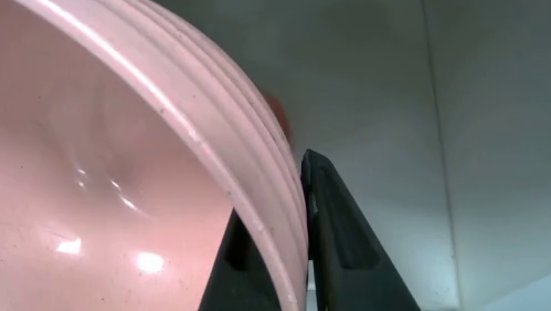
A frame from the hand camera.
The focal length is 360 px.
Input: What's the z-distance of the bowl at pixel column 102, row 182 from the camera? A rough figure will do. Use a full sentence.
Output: Along the camera's viewing axis, the bowl at pixel column 102, row 182 is 6 inches out.
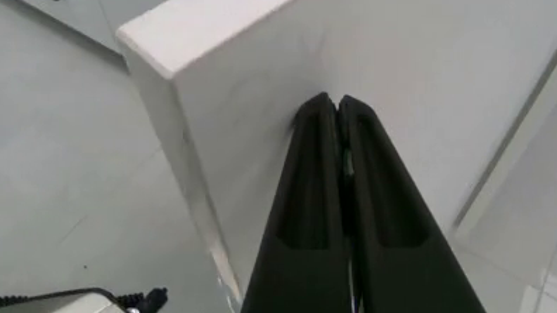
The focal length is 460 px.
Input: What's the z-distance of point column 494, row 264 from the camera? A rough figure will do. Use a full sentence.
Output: Along the camera's viewing axis, point column 494, row 264 is 32 inches out.
